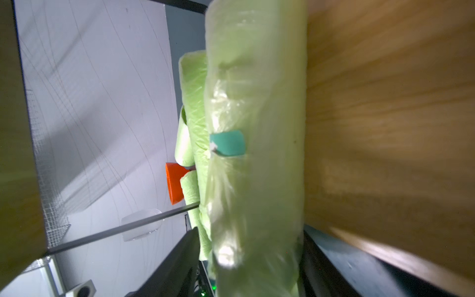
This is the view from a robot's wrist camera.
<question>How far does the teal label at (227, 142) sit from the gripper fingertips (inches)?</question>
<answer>From the end effector fingertips to the teal label at (227, 142) it is 2.4 inches.</answer>
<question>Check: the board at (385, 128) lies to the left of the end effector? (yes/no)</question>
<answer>No</answer>
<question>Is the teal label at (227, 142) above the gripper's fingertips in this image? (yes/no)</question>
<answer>Yes.</answer>
